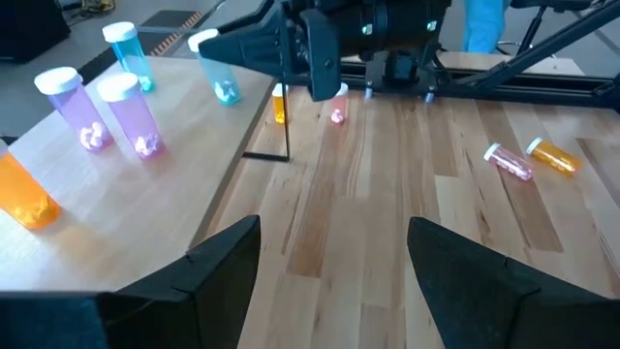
Q: With the camera turning rightward, would whatever is at the centre of the current view leave the shot later or earlier than the white ribbed cap near (119,86)? Answer in JSON.
A: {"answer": "later"}
Q: Would you be wrong to say the orange bottle near (26,203) is in neither the centre nor the left of the picture? Answer in JSON.
A: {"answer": "yes"}
